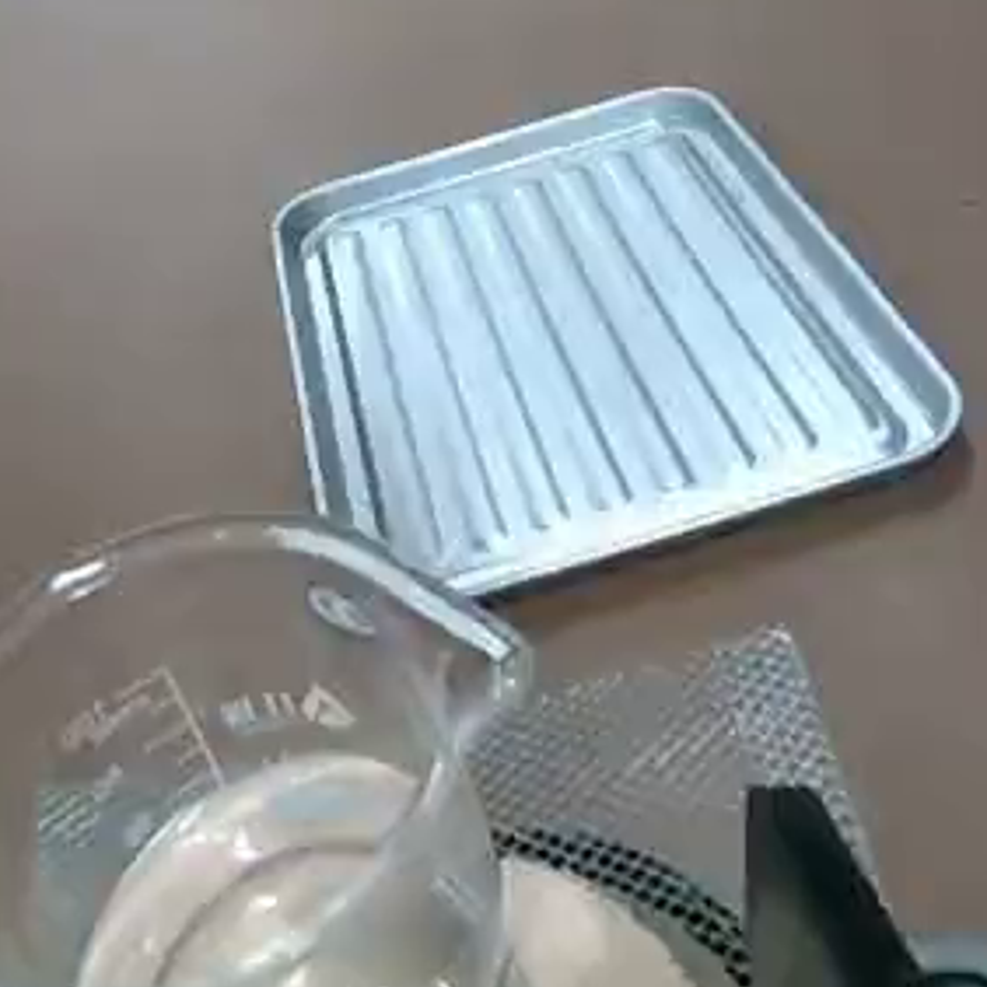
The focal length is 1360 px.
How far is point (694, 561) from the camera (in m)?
0.395
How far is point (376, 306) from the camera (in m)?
0.528
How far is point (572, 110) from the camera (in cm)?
63.2
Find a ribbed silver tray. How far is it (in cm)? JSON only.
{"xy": [582, 334], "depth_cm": 48.2}
